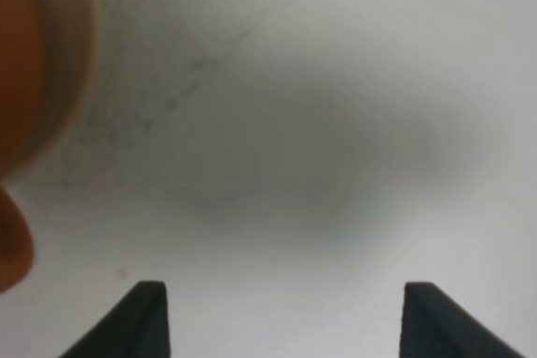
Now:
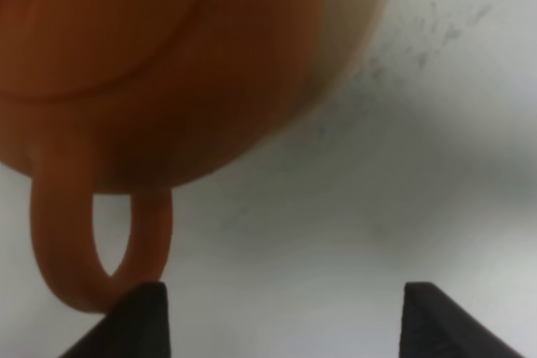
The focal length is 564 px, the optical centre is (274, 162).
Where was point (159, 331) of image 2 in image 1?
on the gripper
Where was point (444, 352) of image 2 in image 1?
on the gripper
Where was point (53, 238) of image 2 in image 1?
out of view
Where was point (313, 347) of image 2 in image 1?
out of view
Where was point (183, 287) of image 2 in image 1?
out of view
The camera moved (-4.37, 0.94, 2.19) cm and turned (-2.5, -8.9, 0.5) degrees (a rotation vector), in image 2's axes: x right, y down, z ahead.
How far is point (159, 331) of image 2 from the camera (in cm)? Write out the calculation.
In image 1: it moves with the camera, so can't triangulate
Depth by eye ≈ 11.3 cm
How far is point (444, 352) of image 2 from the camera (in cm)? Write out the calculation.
In image 1: it moves with the camera, so can't triangulate
Depth by eye ≈ 9.7 cm
